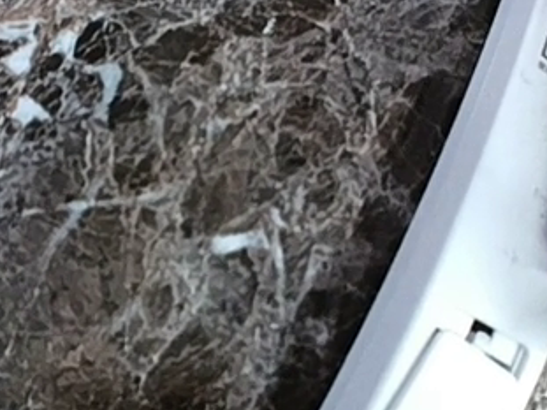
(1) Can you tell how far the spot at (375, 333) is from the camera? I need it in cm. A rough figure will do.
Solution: That's 12 cm.
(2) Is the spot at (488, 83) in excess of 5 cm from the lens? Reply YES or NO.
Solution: YES
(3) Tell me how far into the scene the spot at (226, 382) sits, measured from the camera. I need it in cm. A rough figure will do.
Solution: Approximately 12 cm.
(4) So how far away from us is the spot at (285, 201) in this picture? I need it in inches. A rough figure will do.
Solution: The camera is 5 in from the spot at (285, 201).
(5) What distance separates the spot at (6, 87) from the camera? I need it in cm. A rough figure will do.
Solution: Depth: 11 cm.
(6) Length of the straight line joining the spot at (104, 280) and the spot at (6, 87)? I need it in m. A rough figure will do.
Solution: It's about 0.04 m.
